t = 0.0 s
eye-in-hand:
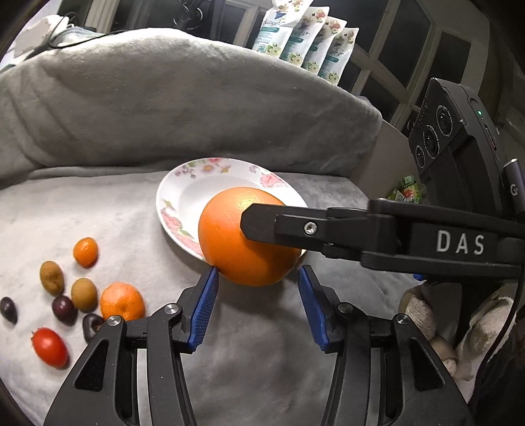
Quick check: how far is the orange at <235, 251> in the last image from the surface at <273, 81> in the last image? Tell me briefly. About 249 millimetres.
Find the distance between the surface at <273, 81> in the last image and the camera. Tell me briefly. That's 237 millimetres.
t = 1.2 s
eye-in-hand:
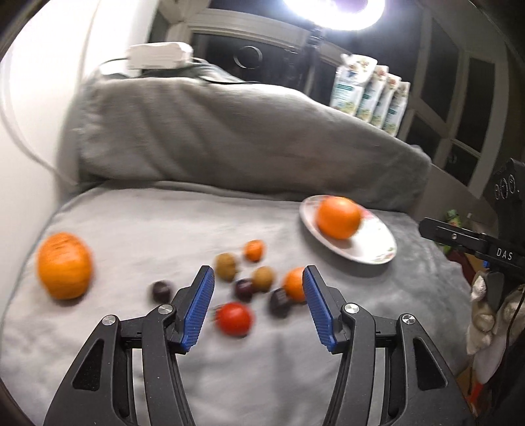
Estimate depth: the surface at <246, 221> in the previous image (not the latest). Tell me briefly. It's 100 millimetres away.
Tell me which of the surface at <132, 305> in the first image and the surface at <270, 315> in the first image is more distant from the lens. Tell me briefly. My answer is the surface at <270, 315> in the first image.
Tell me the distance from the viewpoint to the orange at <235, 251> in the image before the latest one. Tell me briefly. The orange at <235, 251> in the image before the latest one sits about 107 millimetres away.
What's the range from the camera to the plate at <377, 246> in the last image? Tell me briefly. About 301 millimetres from the camera.
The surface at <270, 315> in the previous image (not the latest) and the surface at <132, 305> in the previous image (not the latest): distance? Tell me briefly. I get 114 millimetres.
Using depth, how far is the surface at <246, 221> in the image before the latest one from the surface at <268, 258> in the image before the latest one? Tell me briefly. The distance is about 24 millimetres.
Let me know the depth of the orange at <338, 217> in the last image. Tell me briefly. Maybe 263 millimetres.
